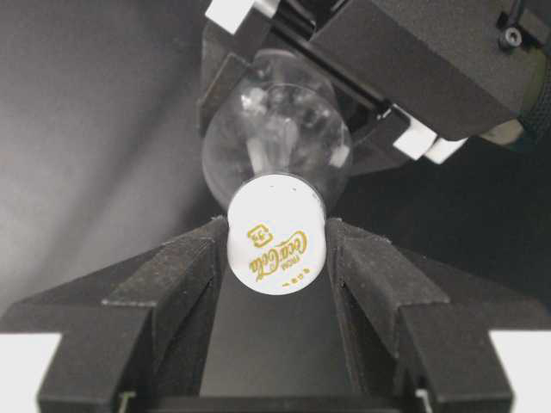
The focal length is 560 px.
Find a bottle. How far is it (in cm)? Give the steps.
Position in the image: (278, 144)
Endpoints: (202, 152), (342, 191)
Apparent size = √((342 − 202)² + (191 − 152)²) = 145 px
Real size ≈ 6.4 cm
Distance = focal length × real size ÷ apparent size = 560 × 6.4 ÷ 145 = 24.7 cm
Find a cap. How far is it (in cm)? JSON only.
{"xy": [276, 212], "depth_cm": 16.9}
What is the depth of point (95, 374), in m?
0.078
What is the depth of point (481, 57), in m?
0.163
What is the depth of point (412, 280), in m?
0.101
